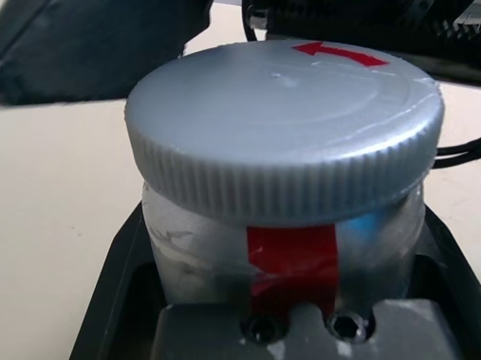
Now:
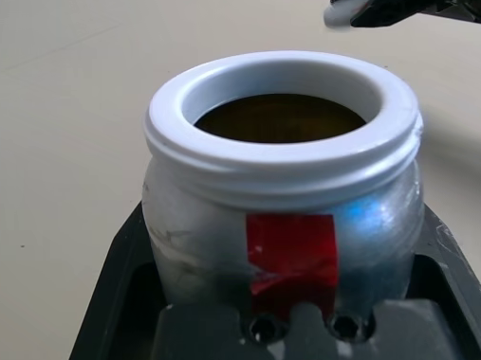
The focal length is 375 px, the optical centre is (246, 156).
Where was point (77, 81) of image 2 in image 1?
[30, 112]
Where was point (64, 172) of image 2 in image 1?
[15, 214]
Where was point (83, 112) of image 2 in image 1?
[36, 146]
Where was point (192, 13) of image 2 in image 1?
hidden
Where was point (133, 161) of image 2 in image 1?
[89, 197]
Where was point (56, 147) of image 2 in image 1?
[6, 186]
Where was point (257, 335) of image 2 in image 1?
on the gripper
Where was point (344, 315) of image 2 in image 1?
on the gripper
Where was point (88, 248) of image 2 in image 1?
[40, 298]
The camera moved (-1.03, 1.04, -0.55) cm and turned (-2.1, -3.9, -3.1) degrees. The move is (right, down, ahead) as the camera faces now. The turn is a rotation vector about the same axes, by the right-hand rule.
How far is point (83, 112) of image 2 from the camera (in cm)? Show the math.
Same point in image 1: (36, 146)
Lens distortion: small
Without the rotation = (36, 146) rotated by (2.1, 3.9, 3.1) degrees = (69, 123)
Shift in x = 69 - 83 = -14 px
Pixels from centre = 69 - 246 = -177 px
Depth = (focal length * move right - pixels from centre * move ahead) / shift = (375 * (-1.03) - (-177) * (-0.55)) / (-14) = (-386.25 - 97.35) / (-14) = -483.6 / (-14) = 34.5 cm
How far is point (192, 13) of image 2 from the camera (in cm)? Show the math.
Same point in image 1: hidden, so can't triangulate
Depth: about 57.2 cm
